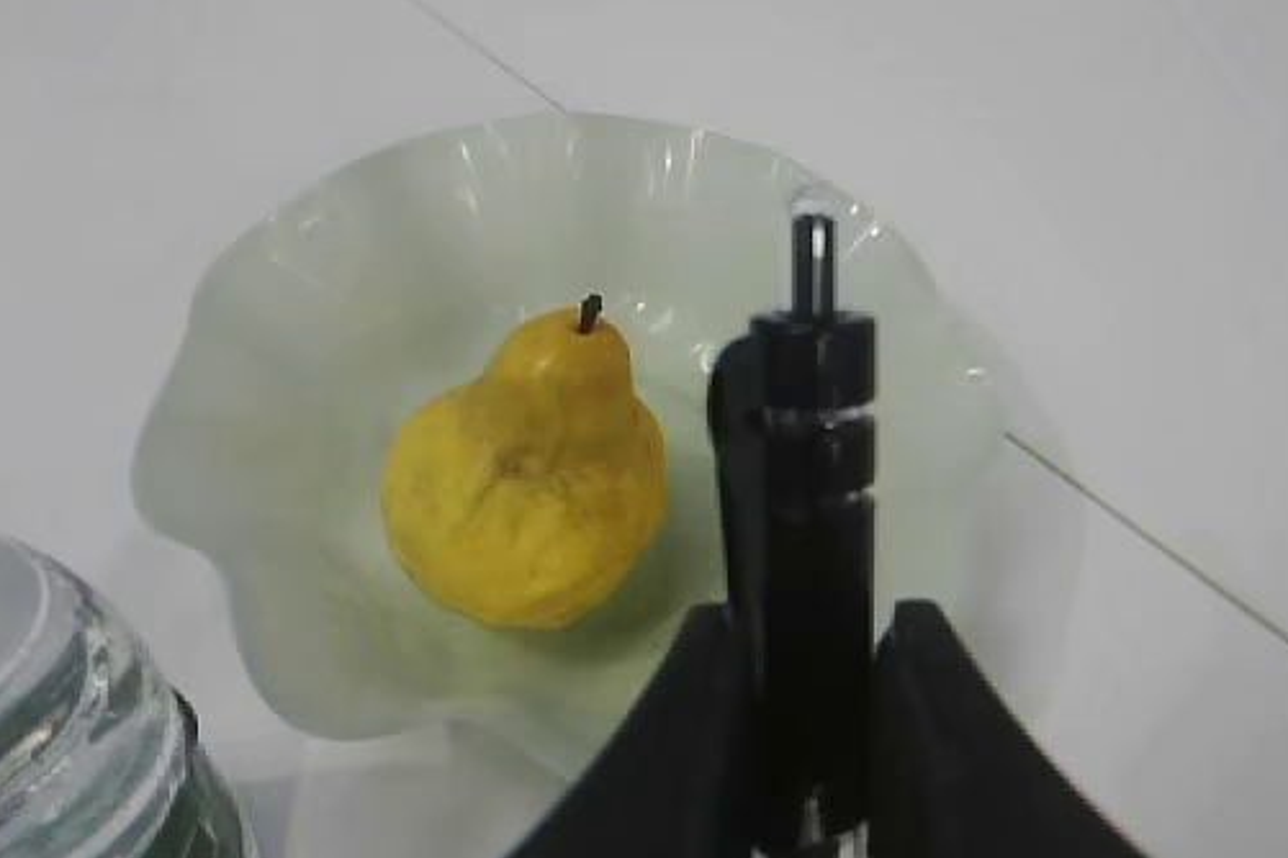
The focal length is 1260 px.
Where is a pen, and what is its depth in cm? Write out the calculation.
Pixel: (808, 507)
Edges: (733, 628), (872, 628)
Size in pixels = 872 - 733 = 139 px
Real size ≈ 1.2 cm
Depth = focal length * real size / size in pixels = 1260 * 1.2 / 139 = 10.9 cm
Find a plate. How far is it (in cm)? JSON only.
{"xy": [302, 301], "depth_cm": 36.1}
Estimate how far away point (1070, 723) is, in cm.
35.5
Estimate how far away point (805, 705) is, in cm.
11.3
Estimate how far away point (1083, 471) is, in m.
0.414
